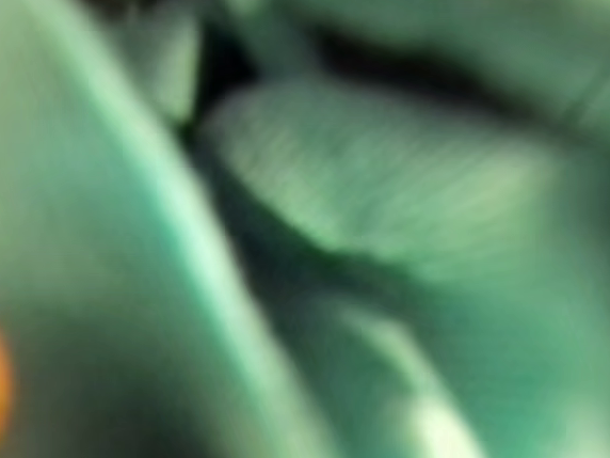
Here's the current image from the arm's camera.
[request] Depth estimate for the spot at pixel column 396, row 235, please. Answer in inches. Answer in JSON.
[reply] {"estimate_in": 2.8}
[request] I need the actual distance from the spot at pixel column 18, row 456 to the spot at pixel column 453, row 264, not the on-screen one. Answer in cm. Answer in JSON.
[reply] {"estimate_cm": 12.6}
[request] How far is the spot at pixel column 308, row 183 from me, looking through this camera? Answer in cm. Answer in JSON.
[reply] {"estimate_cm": 7.2}
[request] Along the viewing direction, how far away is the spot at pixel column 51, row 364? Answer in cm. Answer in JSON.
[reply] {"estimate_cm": 9.4}
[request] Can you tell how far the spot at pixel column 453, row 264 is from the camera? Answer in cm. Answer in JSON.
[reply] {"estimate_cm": 7.1}
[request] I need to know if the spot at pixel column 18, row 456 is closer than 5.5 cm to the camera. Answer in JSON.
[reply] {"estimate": false}
